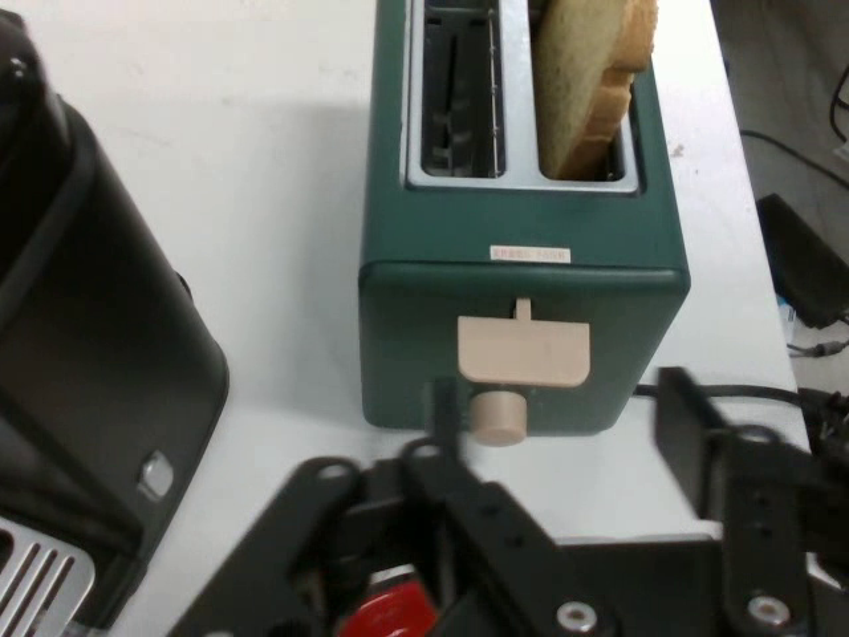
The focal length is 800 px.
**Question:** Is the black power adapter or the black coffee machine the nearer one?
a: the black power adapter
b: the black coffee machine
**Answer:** b

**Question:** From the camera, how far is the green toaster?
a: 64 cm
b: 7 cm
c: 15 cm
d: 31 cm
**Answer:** d

